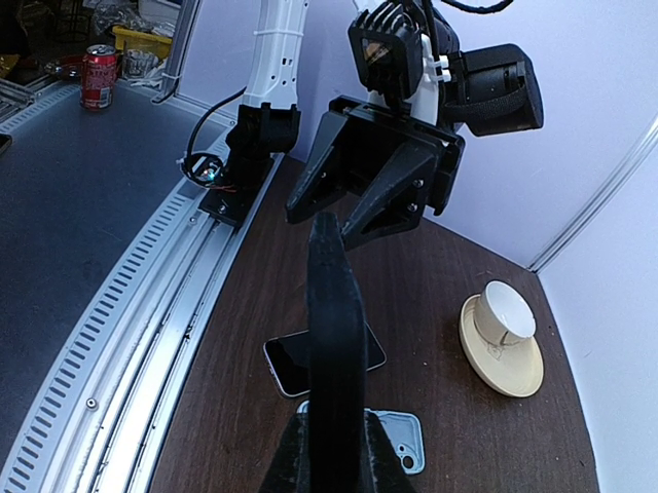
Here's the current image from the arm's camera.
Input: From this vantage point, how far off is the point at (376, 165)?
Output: Its depth is about 236 millimeters.
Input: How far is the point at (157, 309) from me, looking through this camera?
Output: The depth is 342 millimeters.
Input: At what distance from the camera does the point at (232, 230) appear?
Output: It's roughly 472 millimeters from the lens.
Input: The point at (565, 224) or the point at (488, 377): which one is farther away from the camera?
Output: The point at (565, 224), it's more distant.
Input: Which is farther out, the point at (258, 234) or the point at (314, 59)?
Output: The point at (314, 59) is the farther one.
